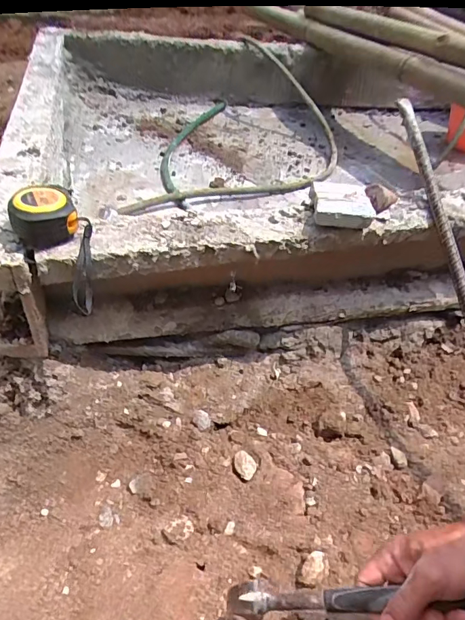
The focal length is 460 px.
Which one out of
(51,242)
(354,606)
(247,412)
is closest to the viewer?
(354,606)

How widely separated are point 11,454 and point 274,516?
374 mm

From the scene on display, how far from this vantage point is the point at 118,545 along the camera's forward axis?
576 millimetres

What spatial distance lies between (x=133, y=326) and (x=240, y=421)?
222 millimetres

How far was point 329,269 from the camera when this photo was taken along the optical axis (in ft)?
2.47

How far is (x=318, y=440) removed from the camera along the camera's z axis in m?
0.72

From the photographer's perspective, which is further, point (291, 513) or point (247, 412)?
point (247, 412)

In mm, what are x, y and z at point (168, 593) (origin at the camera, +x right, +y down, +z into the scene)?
(-74, 326, 528)

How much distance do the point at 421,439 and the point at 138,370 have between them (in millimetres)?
470

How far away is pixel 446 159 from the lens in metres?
1.41

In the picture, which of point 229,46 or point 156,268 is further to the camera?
point 229,46

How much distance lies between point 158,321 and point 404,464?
1.429ft

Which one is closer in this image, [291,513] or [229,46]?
[291,513]

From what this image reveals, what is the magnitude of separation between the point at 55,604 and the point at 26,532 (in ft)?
0.34

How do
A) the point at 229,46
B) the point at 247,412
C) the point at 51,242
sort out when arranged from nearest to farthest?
the point at 51,242 < the point at 247,412 < the point at 229,46

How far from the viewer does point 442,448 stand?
2.386ft

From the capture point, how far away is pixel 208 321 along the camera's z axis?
2.385 feet

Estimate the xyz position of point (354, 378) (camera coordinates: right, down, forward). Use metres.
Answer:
(0.210, 0.118, 0.790)

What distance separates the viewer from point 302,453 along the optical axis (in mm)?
689

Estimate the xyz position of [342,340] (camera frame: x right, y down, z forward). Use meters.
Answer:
(0.194, 0.053, 0.804)

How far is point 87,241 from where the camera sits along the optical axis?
56.6 centimetres

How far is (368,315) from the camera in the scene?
31.65 inches

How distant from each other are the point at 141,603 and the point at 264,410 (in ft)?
1.03
